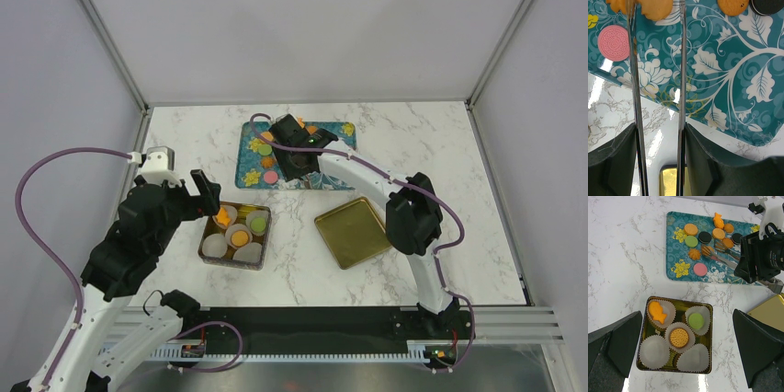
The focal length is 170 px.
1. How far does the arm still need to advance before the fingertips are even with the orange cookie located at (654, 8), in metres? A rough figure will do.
0.14
